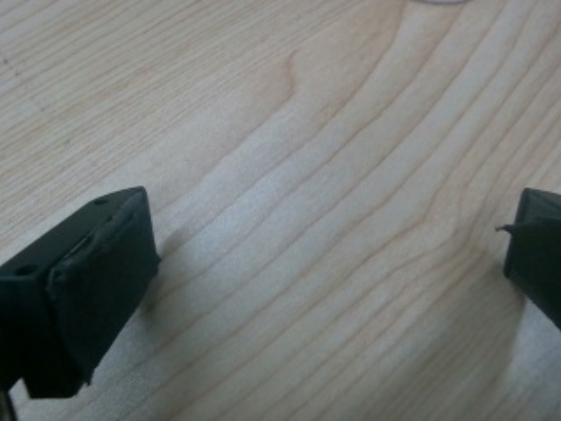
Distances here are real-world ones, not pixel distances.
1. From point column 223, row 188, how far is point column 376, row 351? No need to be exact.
About 6 cm
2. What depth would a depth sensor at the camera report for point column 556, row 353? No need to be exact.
About 9 cm
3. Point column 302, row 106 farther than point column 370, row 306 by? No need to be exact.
About 2 cm
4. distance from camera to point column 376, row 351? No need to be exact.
About 9 cm
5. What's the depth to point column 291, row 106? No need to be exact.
About 12 cm
